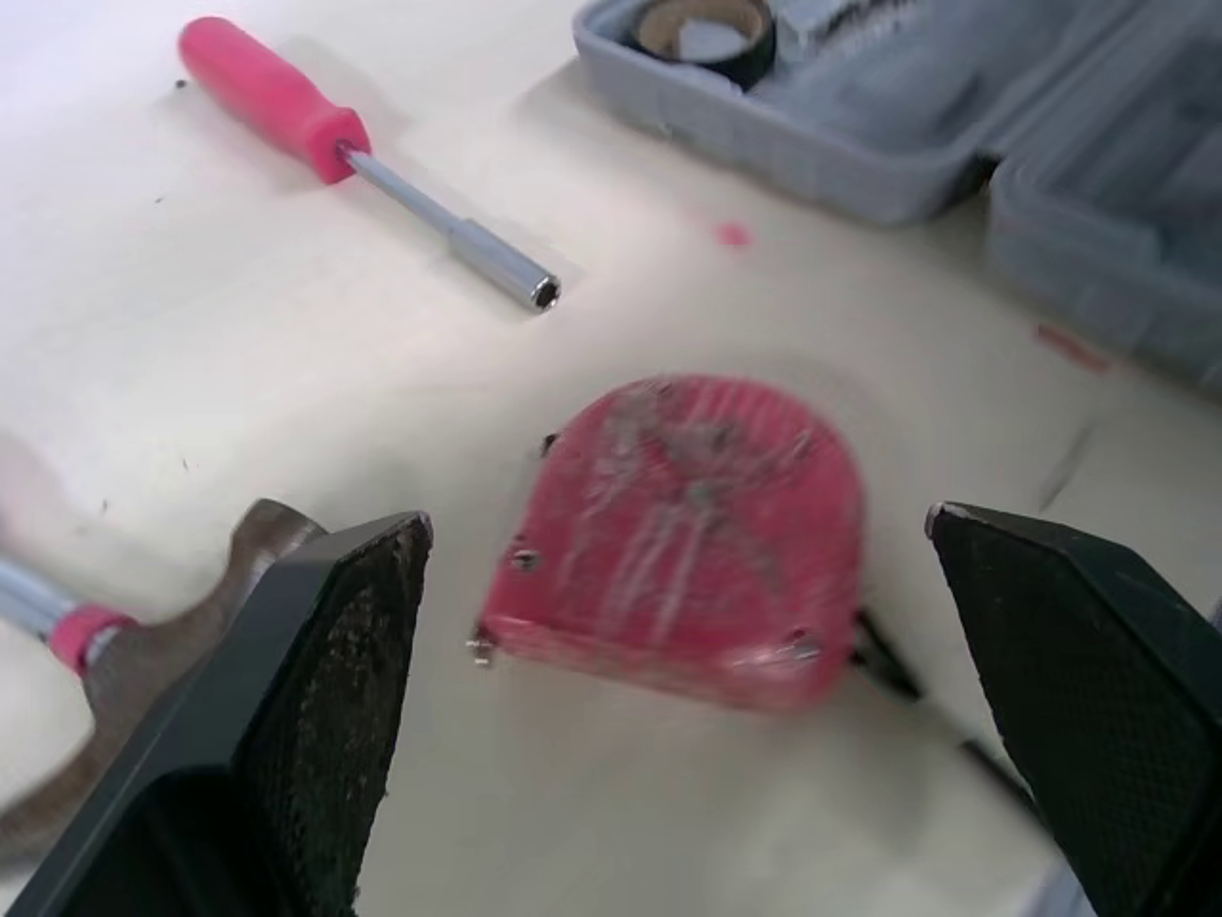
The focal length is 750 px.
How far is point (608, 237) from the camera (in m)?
0.173
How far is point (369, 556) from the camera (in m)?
0.079
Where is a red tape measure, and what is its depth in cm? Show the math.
Location: (674, 543)
Edge pixels: (531, 496), (857, 569)
Size in the image = √((857 − 531)² + (569 − 496)²) = 334 px
Physical size ≈ 4.9 cm
Depth = focal length × physical size / size in the image = 750 × 4.9 / 334 = 11.0 cm
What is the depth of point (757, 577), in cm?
10.5
